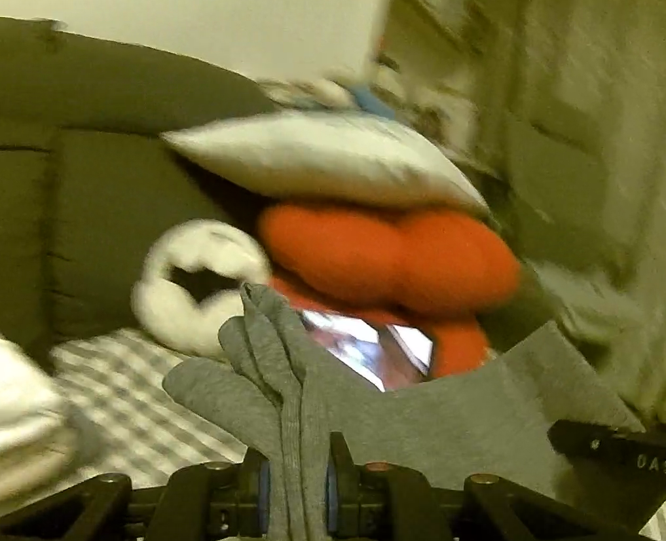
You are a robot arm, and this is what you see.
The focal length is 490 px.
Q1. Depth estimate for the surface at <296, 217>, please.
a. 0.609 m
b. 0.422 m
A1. a

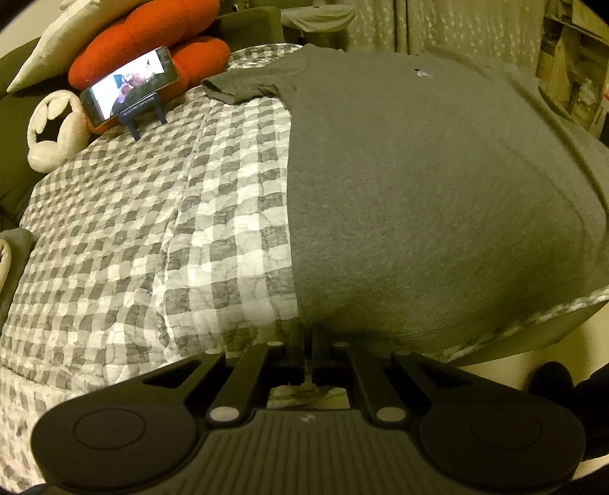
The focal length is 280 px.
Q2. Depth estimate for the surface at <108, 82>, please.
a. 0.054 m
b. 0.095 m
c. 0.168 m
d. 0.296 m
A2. d

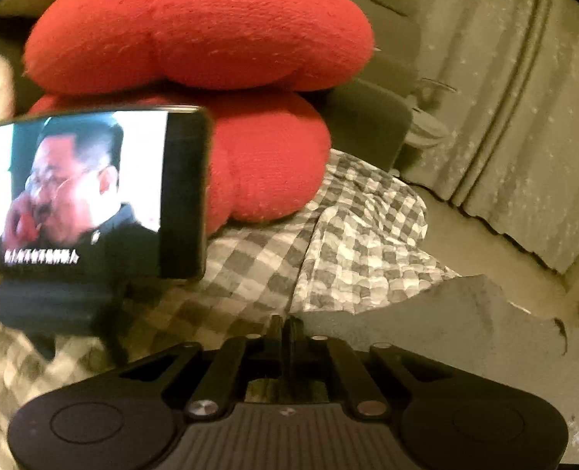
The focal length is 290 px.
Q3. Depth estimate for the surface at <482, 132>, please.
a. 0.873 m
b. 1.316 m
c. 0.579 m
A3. b

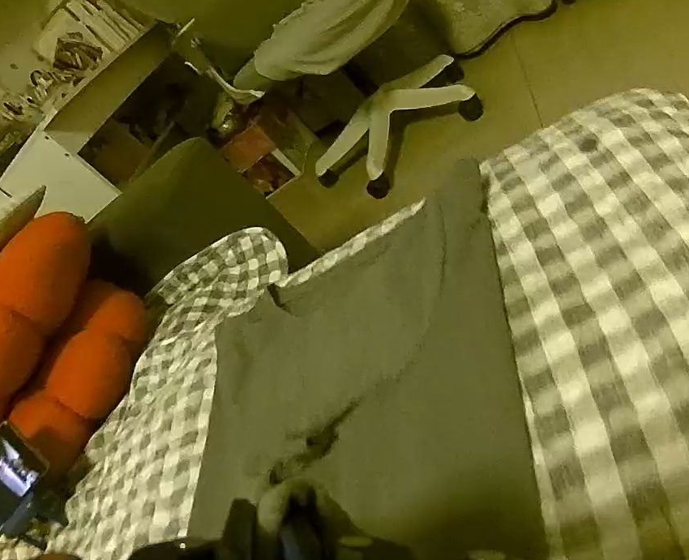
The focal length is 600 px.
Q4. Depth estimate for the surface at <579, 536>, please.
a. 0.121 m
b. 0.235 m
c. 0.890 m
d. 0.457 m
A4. b

